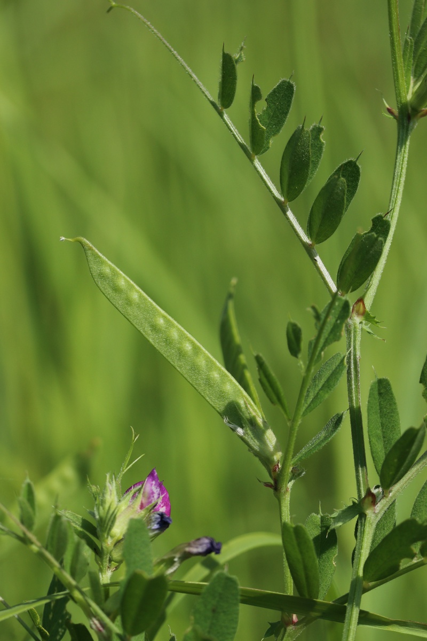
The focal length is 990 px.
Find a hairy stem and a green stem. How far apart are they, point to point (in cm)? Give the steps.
Hairy stem: pixel (356, 332), depth ≈ 16.4 cm
Green stem: pixel (290, 445), depth ≈ 14.9 cm
Offset across the image ≈ 2.1 cm
Depth offset = 16.4 - 14.9 = 1.5 cm
Distance = √(offset across the image² + depth offset²) = √(2.1² + 1.5²) = 2.6 cm
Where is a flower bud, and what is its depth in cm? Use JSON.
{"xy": [188, 553], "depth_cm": 14.1}
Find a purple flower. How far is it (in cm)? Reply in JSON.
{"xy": [152, 493], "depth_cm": 15.6}
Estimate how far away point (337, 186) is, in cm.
16.3
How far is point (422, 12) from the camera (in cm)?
17.7
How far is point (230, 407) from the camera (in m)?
0.163
